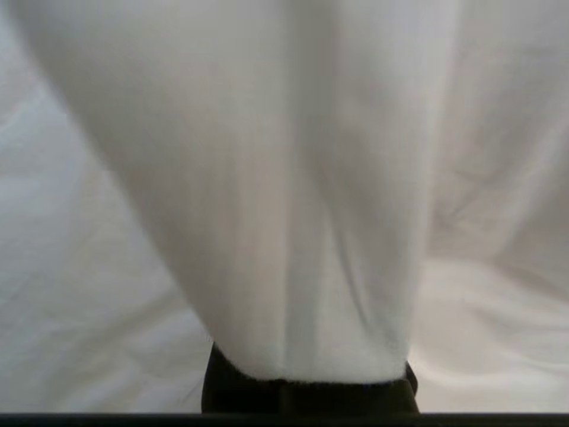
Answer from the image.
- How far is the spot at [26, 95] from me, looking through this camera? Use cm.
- Maybe 25.7 cm.
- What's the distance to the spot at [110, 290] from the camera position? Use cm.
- Roughly 24.3 cm.
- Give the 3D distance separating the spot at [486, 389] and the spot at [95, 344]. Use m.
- Best guess: 0.334 m.
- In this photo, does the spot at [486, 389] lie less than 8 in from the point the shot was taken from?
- Nope
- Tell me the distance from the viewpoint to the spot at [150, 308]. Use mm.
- The depth is 253 mm.
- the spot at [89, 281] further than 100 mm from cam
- Yep
